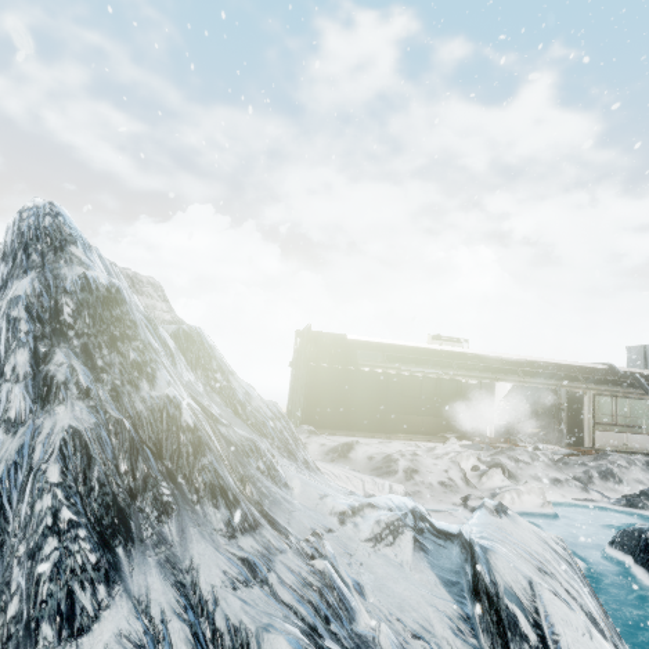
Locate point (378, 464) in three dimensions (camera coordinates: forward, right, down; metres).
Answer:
(13.91, 1.74, 4.37)

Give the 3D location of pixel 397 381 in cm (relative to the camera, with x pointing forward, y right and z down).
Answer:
(2001, 340, 259)

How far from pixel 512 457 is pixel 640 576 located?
7654mm

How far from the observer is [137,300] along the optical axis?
343 inches

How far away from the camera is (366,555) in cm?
563

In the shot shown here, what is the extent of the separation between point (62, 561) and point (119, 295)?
3.39 meters

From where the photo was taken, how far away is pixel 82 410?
4.86m

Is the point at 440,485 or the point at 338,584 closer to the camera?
the point at 338,584

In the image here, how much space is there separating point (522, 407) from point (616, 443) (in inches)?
332

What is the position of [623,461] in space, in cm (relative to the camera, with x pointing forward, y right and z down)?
(1758, 1234, 565)

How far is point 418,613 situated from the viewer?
4.88m

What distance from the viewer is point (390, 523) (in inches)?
236

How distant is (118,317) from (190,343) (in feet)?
10.3

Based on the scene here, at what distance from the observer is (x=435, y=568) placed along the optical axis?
5525 millimetres

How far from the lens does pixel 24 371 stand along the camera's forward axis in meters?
5.20

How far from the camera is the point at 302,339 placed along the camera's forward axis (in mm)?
23759

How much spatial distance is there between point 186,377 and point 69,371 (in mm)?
2694

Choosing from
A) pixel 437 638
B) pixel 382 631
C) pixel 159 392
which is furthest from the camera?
pixel 159 392

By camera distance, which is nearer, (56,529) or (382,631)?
(56,529)

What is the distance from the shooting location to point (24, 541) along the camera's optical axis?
392 cm

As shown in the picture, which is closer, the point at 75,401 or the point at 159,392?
the point at 75,401

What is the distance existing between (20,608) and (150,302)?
1006cm

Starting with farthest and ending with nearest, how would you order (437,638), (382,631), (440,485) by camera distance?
(440,485), (437,638), (382,631)
